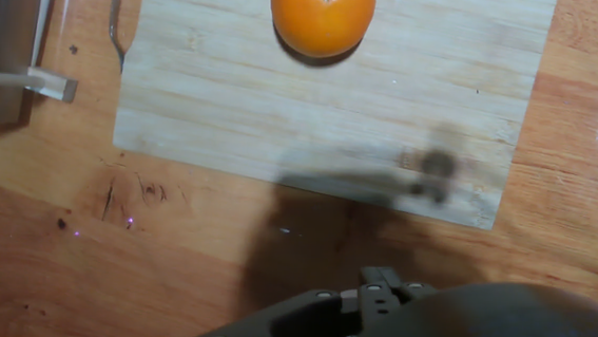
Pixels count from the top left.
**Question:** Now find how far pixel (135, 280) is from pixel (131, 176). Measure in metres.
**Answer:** around 0.099 metres

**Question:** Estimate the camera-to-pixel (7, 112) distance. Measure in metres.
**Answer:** around 0.394 metres

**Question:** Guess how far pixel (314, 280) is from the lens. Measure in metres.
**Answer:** around 0.439 metres

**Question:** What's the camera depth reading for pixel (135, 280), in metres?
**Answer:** around 0.448 metres

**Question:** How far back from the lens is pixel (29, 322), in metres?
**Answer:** around 0.461 metres

